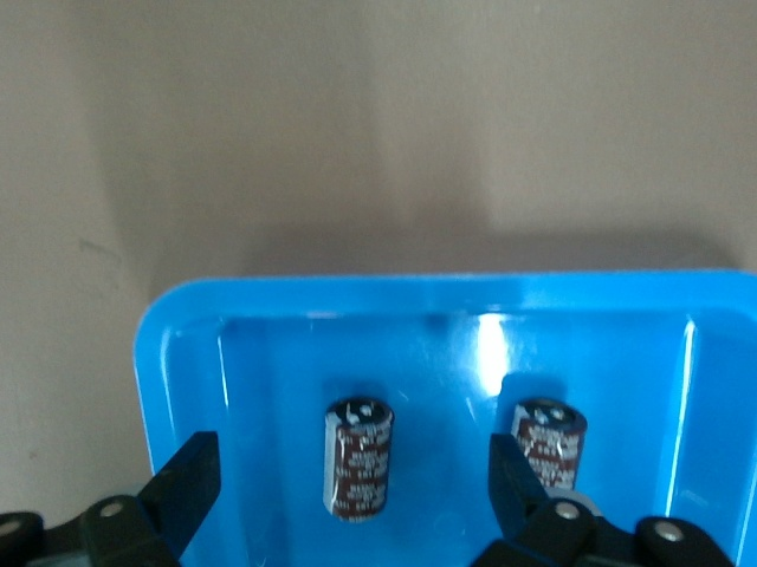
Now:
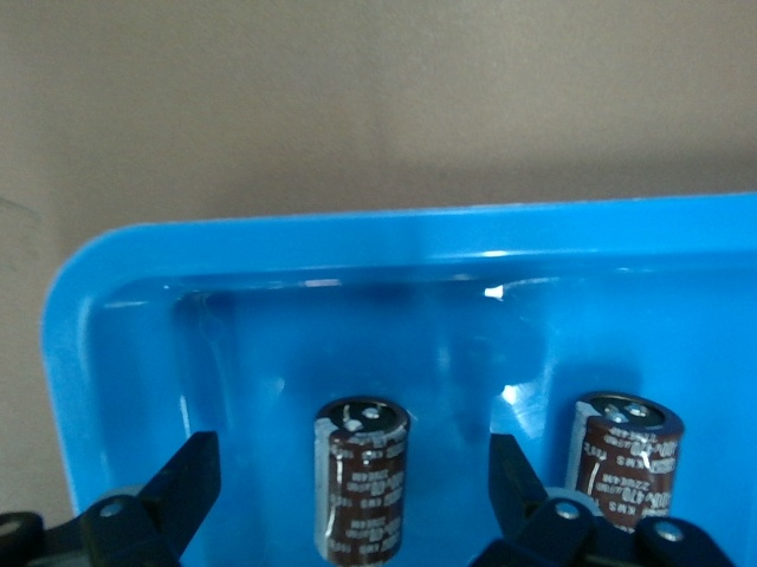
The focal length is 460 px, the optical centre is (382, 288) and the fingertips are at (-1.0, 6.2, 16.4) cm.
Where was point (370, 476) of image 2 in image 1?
[364, 456]
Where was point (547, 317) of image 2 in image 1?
[499, 346]
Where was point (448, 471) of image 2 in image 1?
[422, 452]
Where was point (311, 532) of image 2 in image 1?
[321, 493]
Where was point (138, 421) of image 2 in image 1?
[196, 410]
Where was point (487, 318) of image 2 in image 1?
[455, 346]
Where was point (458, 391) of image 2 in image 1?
[431, 396]
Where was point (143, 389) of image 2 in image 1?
[200, 388]
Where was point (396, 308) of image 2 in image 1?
[387, 336]
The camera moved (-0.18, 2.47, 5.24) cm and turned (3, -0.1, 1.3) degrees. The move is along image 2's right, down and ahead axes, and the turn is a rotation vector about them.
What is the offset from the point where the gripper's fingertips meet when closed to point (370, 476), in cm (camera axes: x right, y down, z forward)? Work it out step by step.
Same point in image 1: (364, 456)
Lens distortion: small
With the camera's turn undone = (364, 456) rotated by (-3, 0.1, -1.3) degrees = (369, 484)
Disparity in y = 484 - 476 = 8 px, too small to triangulate
Depth ~ 13.4 cm
Right of the camera = (x - centre x) * depth / focal length = (370 - 382) * 13.4 / 460 = -0.3 cm
Down from the camera = (y - centre y) * depth / focal length = (476 - 288) * 13.4 / 460 = 5.5 cm
From the fingertips = (right, down, depth) - fingertips = (-0.3, 5.5, 13.4) - (-1.0, 6.2, 16.4) = (0.7, -0.7, -3.0) cm
Is that point where the fingertips would close? maybe
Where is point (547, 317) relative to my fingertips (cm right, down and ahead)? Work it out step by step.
Same point in image 1: (499, 346)
Lens distortion: small
With the camera's turn undone = (499, 346) rotated by (-3, 0.1, -1.3) degrees = (502, 368)
Disparity in y = 368 - 317 = 51 px
Pixels from centre = 368 - 288 = 80 px
Depth = (focal length * move down - pixels from centre * move ahead) / disparity = (460 * 2.47 - 80 * 5.24) / 51 = (1136.2 - 419.2) / 51 = 717 / 51 = 14.1 cm
Right of the camera = (x - centre x) * depth / focal length = (547 - 382) * 14.1 / 460 = 5.1 cm
Down from the camera = (y - centre y) * depth / focal length = (317 - 288) * 14.1 / 460 = 0.9 cm
From the fingertips = (right, down, depth) - fingertips = (5.1, 0.9, 14.1) - (-1.0, 6.2, 16.4) = (6.1, -5.3, -2.3) cm
Is that point where the fingertips would close? no
